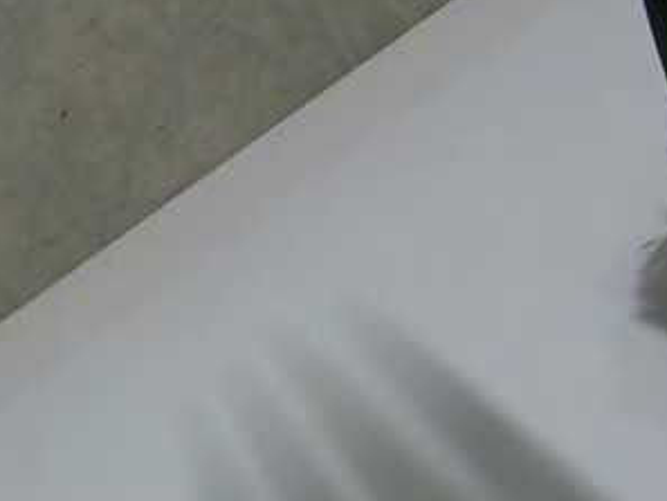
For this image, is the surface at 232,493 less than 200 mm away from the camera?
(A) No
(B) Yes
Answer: A
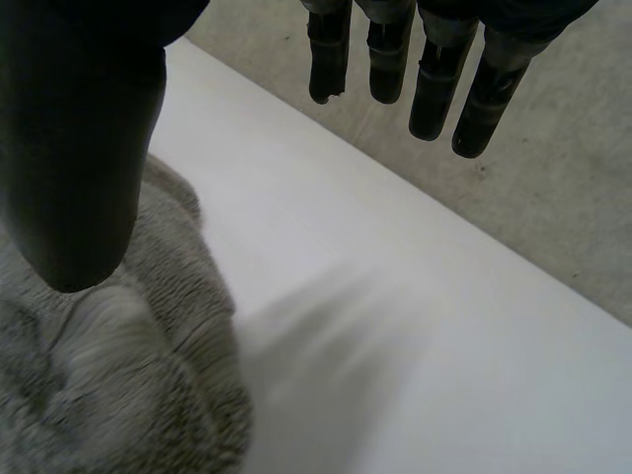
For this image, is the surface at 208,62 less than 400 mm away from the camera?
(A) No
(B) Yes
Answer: A
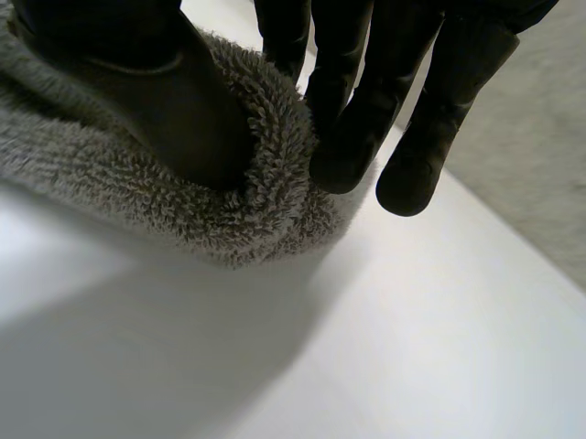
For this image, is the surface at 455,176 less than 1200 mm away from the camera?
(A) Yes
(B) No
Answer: A
